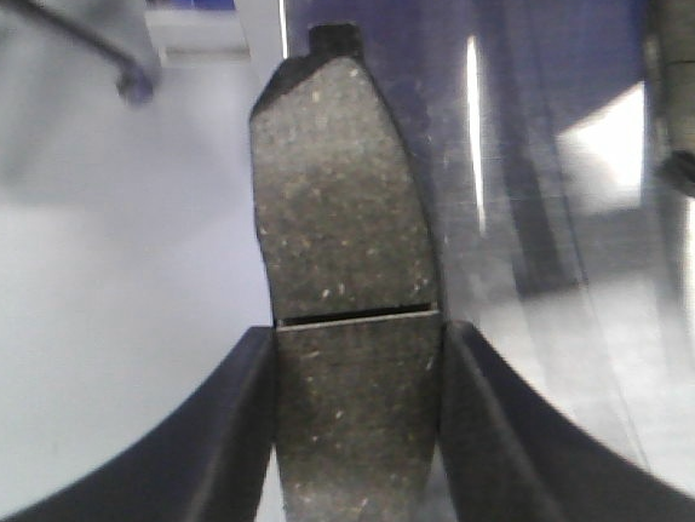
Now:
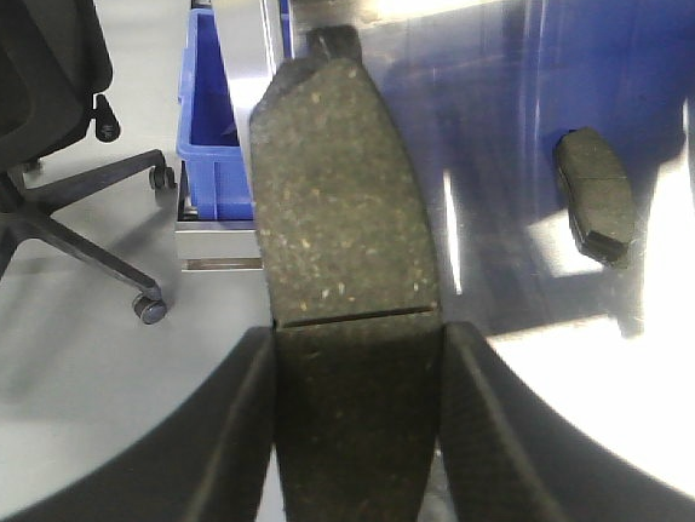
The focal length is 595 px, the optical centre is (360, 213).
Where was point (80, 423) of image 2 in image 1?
[80, 207]
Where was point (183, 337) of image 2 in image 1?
[174, 120]
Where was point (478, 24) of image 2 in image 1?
out of view
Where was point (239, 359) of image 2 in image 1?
on the gripper
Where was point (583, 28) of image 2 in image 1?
out of view
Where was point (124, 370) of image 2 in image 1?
[116, 154]
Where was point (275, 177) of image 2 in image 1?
moved
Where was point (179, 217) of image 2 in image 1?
out of view
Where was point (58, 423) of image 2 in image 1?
[58, 206]
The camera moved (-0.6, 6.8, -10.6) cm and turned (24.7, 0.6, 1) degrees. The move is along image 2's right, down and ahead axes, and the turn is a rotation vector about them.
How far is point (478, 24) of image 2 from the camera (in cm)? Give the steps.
In image 1: out of view, so can't triangulate
Depth by eye ≈ 51.3 cm
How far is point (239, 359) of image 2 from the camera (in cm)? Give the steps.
In image 1: it moves with the camera, so can't triangulate
Depth by eye ≈ 9.9 cm
